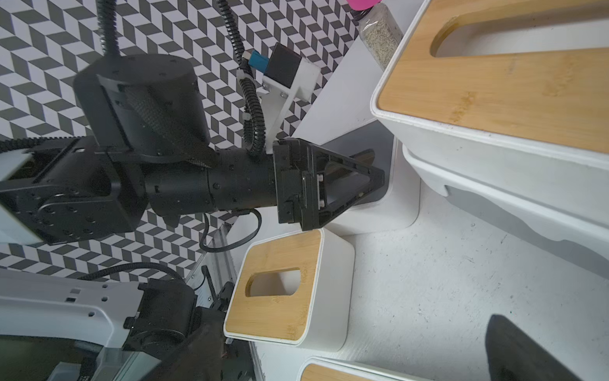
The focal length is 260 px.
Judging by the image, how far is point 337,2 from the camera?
0.626 meters

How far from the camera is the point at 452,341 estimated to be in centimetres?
20.6

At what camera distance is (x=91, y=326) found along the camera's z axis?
1.175 ft

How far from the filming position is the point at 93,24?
47.1 cm

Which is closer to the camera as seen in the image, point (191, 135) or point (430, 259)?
point (191, 135)

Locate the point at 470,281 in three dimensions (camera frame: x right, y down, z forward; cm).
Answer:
(14.4, 7.3, 21.5)

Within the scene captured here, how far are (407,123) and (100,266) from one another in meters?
0.682

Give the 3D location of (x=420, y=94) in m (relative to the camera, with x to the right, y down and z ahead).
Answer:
(0.075, -0.058, 0.160)

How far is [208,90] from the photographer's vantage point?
0.577 metres

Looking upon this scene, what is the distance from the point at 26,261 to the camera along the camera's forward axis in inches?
21.27

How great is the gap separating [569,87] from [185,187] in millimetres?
254

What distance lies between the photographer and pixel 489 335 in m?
0.079

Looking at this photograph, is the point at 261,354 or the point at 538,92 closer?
the point at 538,92

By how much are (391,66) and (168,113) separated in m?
0.166

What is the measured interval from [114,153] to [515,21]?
0.289 metres

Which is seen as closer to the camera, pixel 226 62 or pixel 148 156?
pixel 148 156

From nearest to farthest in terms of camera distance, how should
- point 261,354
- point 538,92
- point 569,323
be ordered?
1. point 538,92
2. point 569,323
3. point 261,354

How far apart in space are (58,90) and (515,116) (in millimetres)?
642

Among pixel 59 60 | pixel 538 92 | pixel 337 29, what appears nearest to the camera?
pixel 538 92

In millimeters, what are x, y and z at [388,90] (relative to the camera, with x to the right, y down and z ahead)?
(62, -68, 184)

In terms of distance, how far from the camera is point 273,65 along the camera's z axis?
234mm

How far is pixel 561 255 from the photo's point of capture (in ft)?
0.557

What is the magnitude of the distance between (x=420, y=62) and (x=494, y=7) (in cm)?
4.7
